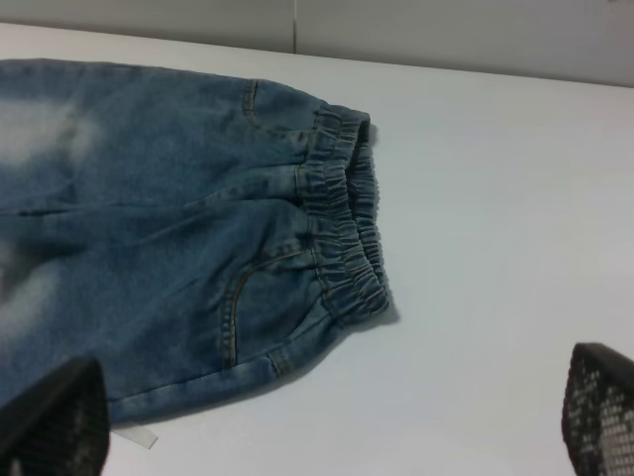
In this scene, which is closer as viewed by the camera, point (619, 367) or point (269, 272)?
point (619, 367)

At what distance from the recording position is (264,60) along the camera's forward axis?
2.174ft

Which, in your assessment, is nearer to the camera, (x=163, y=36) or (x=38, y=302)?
(x=38, y=302)

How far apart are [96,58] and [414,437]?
507 mm

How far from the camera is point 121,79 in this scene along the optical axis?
23.80 inches

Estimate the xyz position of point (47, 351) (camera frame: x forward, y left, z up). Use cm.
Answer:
(40.9, 18.2, -7.5)

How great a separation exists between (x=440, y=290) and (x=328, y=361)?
0.11 m

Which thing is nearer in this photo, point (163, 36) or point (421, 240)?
point (421, 240)

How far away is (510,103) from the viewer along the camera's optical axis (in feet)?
2.08

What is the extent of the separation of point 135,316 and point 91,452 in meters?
0.32

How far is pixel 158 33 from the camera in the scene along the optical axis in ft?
2.24

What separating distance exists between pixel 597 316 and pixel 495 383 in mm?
106

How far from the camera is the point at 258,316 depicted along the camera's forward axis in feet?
1.39

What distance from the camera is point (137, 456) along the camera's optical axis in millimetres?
370

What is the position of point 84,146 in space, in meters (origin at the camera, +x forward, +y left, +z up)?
(0.539, 0.207, 0.082)

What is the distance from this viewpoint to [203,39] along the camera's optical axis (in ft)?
2.25

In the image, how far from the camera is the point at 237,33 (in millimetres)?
675

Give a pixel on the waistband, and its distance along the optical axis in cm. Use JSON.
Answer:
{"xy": [348, 228], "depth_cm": 48.0}
